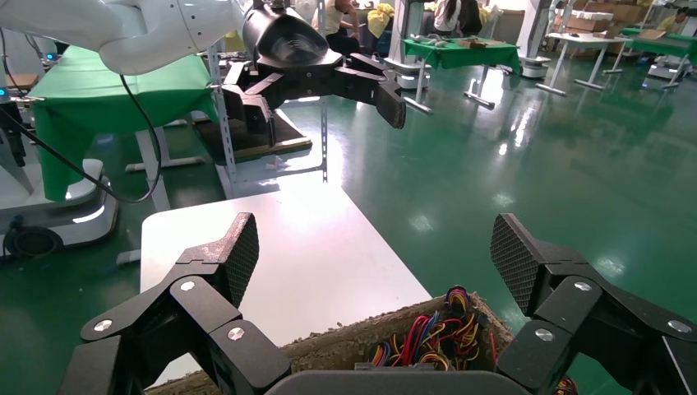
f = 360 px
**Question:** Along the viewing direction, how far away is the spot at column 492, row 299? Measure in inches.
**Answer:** 63.1 in.

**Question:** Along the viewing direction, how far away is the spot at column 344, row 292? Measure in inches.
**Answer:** 30.8 in.

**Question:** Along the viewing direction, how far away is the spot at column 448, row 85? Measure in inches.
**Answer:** 177.4 in.

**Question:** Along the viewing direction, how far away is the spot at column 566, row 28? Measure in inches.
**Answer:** 197.5 in.

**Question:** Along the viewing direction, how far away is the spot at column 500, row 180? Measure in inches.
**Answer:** 99.2 in.

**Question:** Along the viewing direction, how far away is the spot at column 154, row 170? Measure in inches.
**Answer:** 59.4 in.

